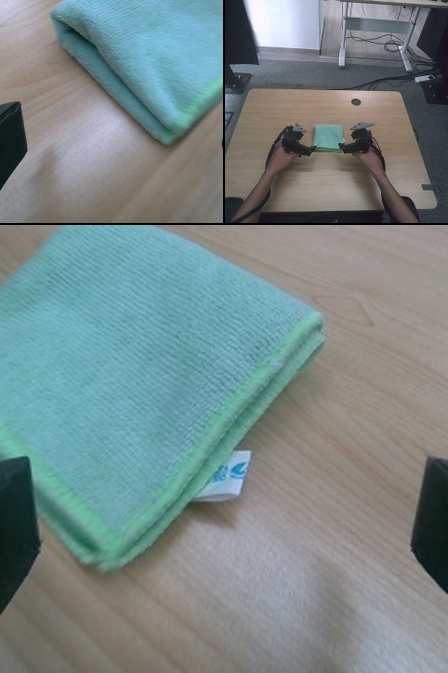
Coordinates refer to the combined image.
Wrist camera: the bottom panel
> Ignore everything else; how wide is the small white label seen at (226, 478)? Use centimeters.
Roughly 1.1 cm
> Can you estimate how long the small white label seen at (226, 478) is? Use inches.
Roughly 0.8 in
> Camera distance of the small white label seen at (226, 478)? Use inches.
Roughly 5.5 in
